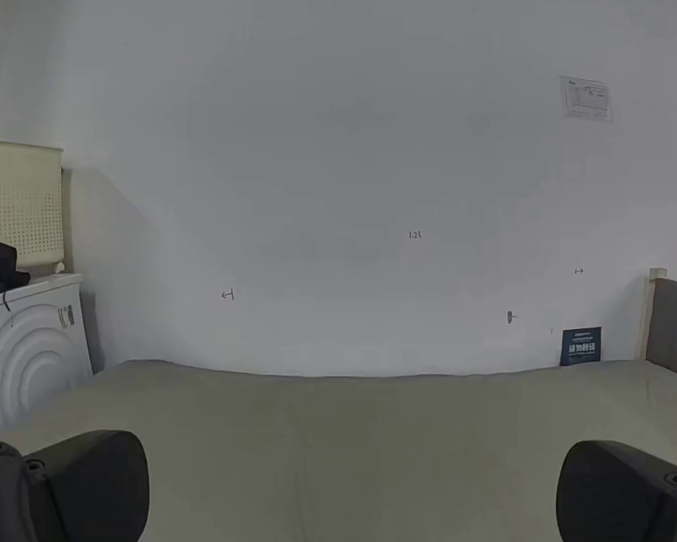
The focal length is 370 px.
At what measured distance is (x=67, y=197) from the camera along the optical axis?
1.264 metres

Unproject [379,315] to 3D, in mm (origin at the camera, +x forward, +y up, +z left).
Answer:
(1202, -148, -135)

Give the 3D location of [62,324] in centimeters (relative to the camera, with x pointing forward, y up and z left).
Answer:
(107.1, -19.0, 98.8)

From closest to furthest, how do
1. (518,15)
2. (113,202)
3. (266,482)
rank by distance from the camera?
(266,482)
(518,15)
(113,202)

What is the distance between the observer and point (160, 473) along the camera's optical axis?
0.625 metres

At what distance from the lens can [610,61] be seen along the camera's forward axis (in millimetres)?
1010

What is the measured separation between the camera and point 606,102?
40.96 inches

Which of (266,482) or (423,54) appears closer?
(266,482)

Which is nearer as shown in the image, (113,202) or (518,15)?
(518,15)

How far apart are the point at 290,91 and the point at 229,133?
252 mm

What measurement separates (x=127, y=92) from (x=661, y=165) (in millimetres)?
2137

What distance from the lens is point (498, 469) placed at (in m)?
0.631

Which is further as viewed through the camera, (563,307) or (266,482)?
(563,307)

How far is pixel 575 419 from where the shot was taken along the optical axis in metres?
0.763

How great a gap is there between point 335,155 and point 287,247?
339 millimetres

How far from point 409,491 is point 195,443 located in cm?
48.8

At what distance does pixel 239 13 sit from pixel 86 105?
74.2 centimetres

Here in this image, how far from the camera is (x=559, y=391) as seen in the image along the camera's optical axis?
3.046 feet

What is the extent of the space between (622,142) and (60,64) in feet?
7.855

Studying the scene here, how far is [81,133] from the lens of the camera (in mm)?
1223

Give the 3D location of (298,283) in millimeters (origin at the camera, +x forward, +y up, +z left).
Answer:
(1214, -41, 134)

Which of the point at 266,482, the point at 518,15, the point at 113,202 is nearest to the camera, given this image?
the point at 266,482

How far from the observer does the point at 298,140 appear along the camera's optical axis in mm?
1153
